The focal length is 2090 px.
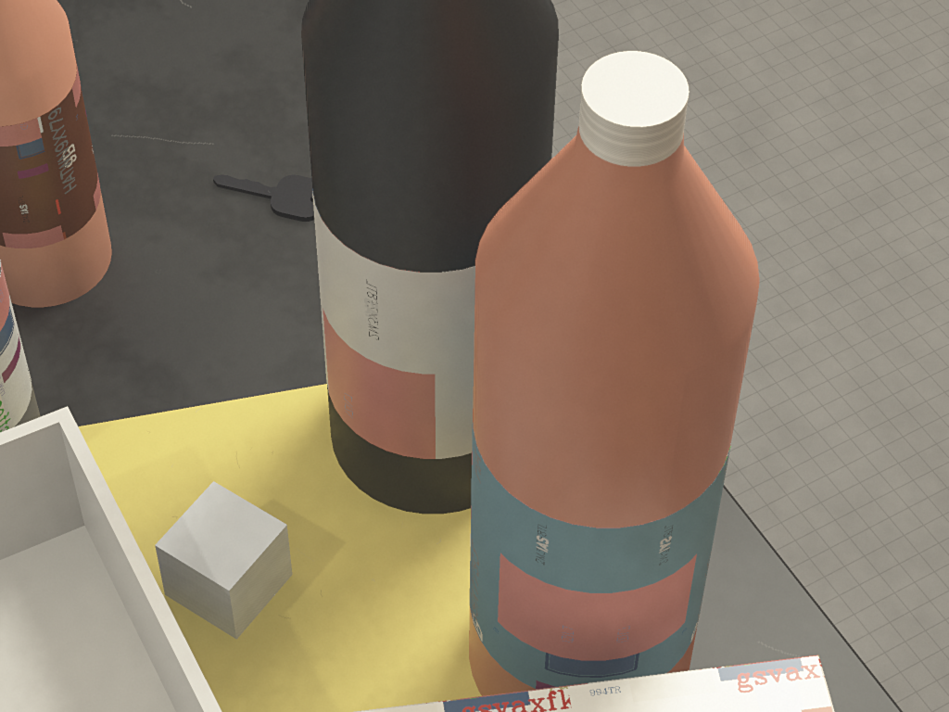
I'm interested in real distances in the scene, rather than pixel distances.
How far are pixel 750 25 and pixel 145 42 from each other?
1.304 m

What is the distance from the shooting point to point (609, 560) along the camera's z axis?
695mm

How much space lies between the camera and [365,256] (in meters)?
0.749

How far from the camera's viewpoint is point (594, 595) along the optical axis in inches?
28.05

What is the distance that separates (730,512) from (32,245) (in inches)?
12.60

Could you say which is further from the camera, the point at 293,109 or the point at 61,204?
the point at 293,109

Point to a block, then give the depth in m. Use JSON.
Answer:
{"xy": [224, 559], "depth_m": 0.810}

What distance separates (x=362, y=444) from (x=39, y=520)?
0.134 meters

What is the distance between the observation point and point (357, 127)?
69.8cm

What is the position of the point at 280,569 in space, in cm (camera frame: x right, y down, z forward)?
(-7.8, 8.6, 83.6)

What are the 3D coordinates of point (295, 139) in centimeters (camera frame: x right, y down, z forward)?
(-8.6, -10.4, 100.1)

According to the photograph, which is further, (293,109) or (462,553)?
(293,109)

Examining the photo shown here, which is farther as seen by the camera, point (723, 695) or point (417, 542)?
point (417, 542)

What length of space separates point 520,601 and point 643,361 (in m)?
0.148

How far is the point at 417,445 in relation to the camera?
83.0 centimetres

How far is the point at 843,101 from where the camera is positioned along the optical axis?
7.134 feet

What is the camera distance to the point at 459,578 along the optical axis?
84.9 centimetres

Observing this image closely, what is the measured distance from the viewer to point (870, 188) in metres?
2.099
